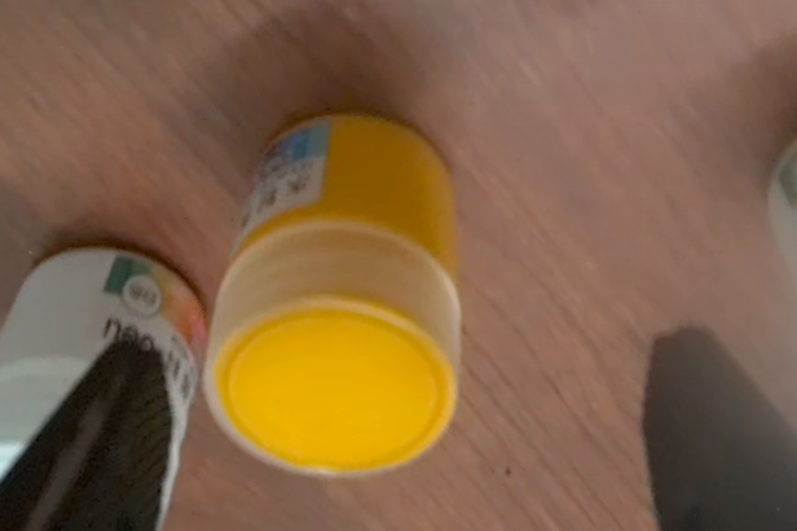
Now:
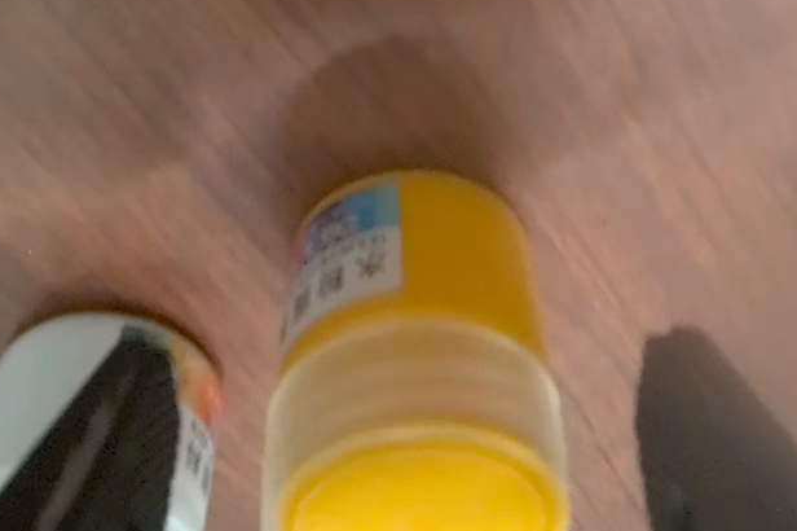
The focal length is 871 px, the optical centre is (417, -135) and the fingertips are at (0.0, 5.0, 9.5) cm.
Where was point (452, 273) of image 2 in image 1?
[364, 189]
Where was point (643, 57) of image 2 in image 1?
[529, 10]
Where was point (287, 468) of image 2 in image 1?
[225, 333]
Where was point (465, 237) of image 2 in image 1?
[380, 162]
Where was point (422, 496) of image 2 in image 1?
[333, 361]
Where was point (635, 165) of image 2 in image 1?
[536, 105]
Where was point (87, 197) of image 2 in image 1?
[80, 145]
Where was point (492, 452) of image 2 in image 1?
[388, 325]
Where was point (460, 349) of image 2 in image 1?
[366, 246]
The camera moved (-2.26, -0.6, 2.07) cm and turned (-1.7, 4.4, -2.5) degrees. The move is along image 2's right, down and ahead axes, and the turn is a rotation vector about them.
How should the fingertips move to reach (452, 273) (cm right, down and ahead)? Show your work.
Match in image 1: (364, 189)
Lens distortion: small
Corrected for the turn = (364, 189) rotated by (1.7, -4.4, 2.5) degrees = (284, 158)
Parallax in x = 284 - 452 = -168 px
Pixels from centre = 284 - 417 = -133 px
Depth = (focal length · move right - pixels from centre · move ahead) / parallax = (871 · (-2.26) - (-133) · 2.07) / (-168) = (-1968.46 - (-275.31)) / (-168) = -1693.15 / (-168) = 10.1 cm
Right of the camera ≈ 0.4 cm
Down from the camera ≈ 4.4 cm
From the fingertips = (right, down, depth) - fingertips = (0.4, 4.4, 10.1) - (0.0, 5.0, 9.5) = (0.4, -0.6, 0.6) cm
Between the fingers? maybe
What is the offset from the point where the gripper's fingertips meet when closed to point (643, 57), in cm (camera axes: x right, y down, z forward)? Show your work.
Match in image 1: (529, 10)
Lens distortion: small
Corrected for the turn = (529, 10) rotated by (1.7, -4.4, 2.5) degrees = (455, -14)
Parallax in x = 455 - 643 = -188 px
Pixels from centre = 455 - 417 = 38 px
Depth = (focal length · move right - pixels from centre · move ahead) / parallax = (871 · (-2.26) - 38 · 2.07) / (-188) = (-1968.46 - 78.66) / (-188) = -2047.12 / (-188) = 10.9 cm
Right of the camera ≈ 2.8 cm
Down from the camera ≈ 2.2 cm
From the fingertips = (right, down, depth) - fingertips = (2.8, 2.2, 10.9) - (0.0, 5.0, 9.5) = (2.8, -2.8, 1.4) cm
Between the fingers? no
